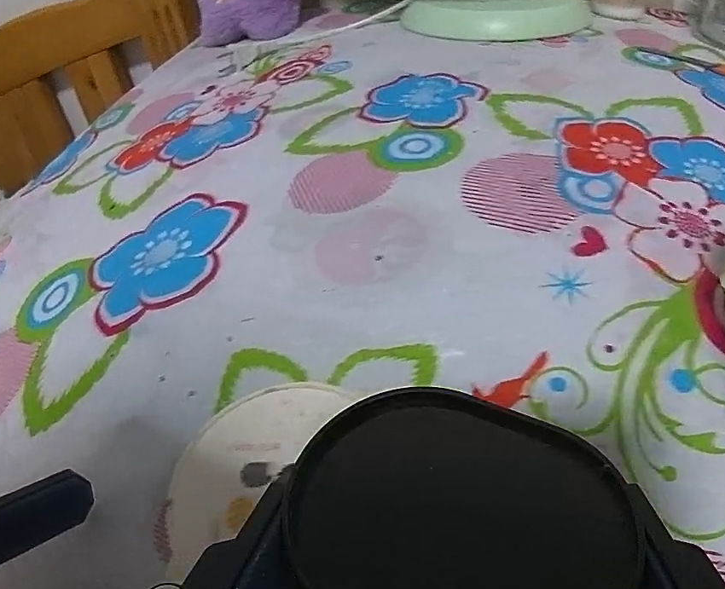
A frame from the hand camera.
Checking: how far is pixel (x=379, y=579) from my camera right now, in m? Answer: Estimated at 0.087 m.
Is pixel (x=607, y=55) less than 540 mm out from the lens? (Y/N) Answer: Y
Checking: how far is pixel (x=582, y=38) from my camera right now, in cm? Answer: Close to 37.1 cm.
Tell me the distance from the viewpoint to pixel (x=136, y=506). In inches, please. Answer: I'd estimate 6.0 in.
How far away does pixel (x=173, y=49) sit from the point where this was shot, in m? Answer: Approximately 0.585 m.
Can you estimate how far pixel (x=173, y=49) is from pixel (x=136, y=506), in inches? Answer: My estimate is 23.6 in.
